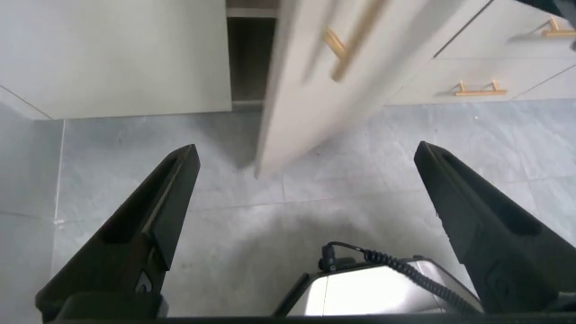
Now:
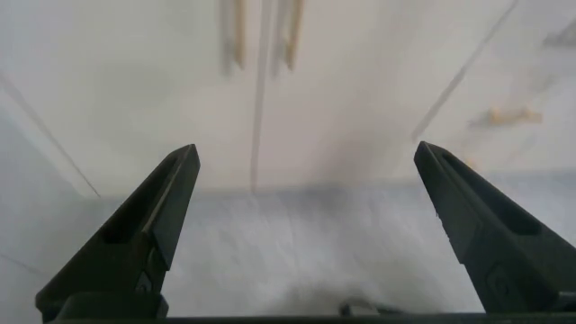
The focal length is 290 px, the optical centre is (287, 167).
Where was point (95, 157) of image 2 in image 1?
[22, 74]
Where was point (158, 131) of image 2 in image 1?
[94, 42]
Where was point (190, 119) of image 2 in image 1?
[132, 25]
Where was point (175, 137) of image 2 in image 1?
[120, 49]
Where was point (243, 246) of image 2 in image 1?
[224, 171]
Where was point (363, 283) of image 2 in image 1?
[351, 212]
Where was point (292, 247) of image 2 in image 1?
[278, 174]
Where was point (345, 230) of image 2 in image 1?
[337, 156]
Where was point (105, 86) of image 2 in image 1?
out of view
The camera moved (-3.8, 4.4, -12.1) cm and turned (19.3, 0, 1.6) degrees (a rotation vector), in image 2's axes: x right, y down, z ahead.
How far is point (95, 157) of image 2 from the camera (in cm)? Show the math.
Match in image 1: (22, 74)
Lens distortion: too large to triangulate
Depth ≈ 63.6 cm
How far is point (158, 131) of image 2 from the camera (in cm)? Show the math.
Match in image 1: (94, 42)
Lens distortion: too large to triangulate
Depth ≈ 61.0 cm
